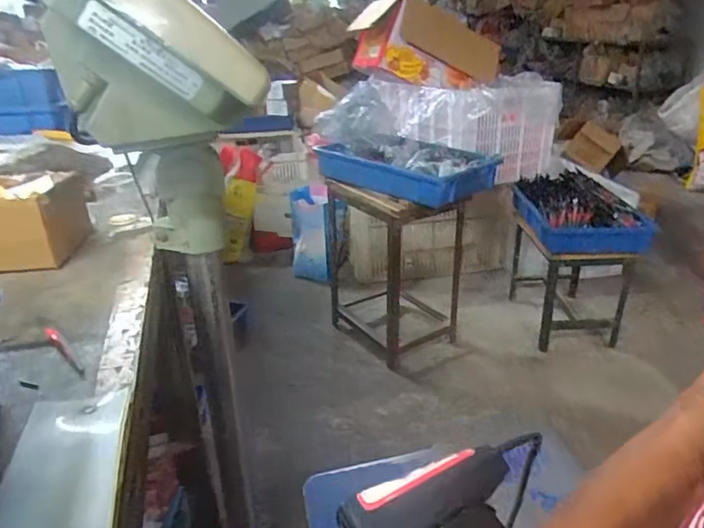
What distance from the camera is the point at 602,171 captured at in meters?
2.222

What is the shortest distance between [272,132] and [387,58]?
1.119 metres

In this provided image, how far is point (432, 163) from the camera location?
1244 mm

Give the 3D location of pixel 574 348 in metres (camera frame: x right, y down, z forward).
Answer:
(0.634, 0.241, 1.478)

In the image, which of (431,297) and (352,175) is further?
(431,297)

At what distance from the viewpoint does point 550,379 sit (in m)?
1.335

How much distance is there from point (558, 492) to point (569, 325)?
2.178 feet

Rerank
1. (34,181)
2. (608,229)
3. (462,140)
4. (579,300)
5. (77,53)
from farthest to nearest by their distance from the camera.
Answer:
(579,300) → (462,140) → (608,229) → (34,181) → (77,53)

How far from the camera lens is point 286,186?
86.01 inches

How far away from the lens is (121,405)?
0.342 meters

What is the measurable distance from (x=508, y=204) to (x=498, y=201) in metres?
0.037

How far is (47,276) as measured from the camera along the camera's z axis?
520 mm

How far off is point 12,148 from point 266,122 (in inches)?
64.58

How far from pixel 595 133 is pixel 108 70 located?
248.0 centimetres

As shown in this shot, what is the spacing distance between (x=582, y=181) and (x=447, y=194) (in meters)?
0.514

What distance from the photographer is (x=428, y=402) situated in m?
1.281

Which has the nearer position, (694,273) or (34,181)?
(34,181)

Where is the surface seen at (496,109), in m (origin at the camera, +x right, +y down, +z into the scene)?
(0.437, -0.466, 1.586)

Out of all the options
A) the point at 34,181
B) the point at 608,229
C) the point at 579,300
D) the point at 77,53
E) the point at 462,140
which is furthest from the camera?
the point at 579,300

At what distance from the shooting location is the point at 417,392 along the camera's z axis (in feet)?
4.315

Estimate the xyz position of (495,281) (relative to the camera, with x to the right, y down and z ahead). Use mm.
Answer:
(514, 64, 1877)

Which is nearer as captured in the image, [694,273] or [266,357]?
[266,357]

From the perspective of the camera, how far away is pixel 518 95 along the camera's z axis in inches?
64.71
